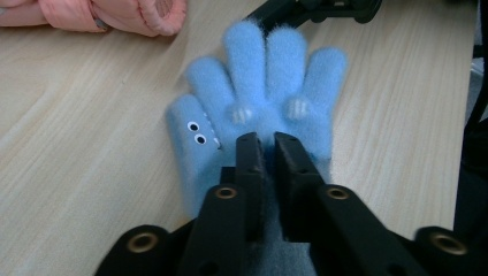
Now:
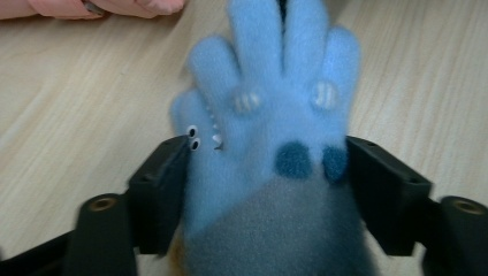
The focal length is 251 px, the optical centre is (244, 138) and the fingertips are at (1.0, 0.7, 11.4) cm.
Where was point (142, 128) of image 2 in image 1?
[141, 130]
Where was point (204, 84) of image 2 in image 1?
[203, 96]
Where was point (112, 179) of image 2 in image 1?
[114, 175]
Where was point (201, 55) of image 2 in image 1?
[202, 72]
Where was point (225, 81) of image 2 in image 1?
[223, 98]
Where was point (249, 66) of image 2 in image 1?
[242, 89]
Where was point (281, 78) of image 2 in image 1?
[266, 100]
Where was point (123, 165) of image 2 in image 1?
[125, 162]
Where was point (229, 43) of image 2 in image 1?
[224, 66]
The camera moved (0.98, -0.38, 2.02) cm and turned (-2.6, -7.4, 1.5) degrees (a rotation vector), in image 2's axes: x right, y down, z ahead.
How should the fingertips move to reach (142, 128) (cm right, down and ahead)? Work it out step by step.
In image 1: (141, 130)
Lens distortion: small
Without the rotation = (141, 130) rotated by (2.6, 7.4, -1.5) degrees = (177, 121)
Shift in x = 177 - 142 = 35 px
Pixels from centre = 177 - 244 = -67 px
Depth = (focal length × move right - pixels from centre × move ahead) / shift = (251 × 0.98 - (-67) × 2.02) / 35 = (245.98 - (-135.34)) / 35 = 381.32 / 35 = 10.9 cm
Right of the camera = (x - centre x) × depth / focal length = (142 - 244) × 10.9 / 251 = -4.4 cm
Down from the camera = (y - centre y) × depth / focal length = (128 - 138) × 10.9 / 251 = -0.4 cm
Offset = (right, down, depth) - fingertips = (-4.4, -0.4, 10.9) - (1.0, 0.7, 11.4) = (-5.4, -1.1, -0.5) cm
Between the fingers? no
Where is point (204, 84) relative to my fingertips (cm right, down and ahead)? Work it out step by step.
In image 1: (203, 96)
Lens distortion: small
Without the rotation = (203, 96) rotated by (2.6, 7.4, -1.5) degrees = (234, 85)
Shift in x = 234 - 204 = 30 px
Pixels from centre = 234 - 244 = -10 px
Depth = (focal length × move right - pixels from centre × move ahead) / shift = (251 × 0.98 - (-10) × 2.02) / 30 = (245.98 - (-20.2)) / 30 = 266.18 / 30 = 8.9 cm
Right of the camera = (x - centre x) × depth / focal length = (204 - 244) × 8.9 / 251 = -1.4 cm
Down from the camera = (y - centre y) × depth / focal length = (84 - 138) × 8.9 / 251 = -1.9 cm
Offset = (right, down, depth) - fingertips = (-1.4, -1.9, 8.9) - (1.0, 0.7, 11.4) = (-2.4, -2.6, -2.5) cm
Between the fingers? no
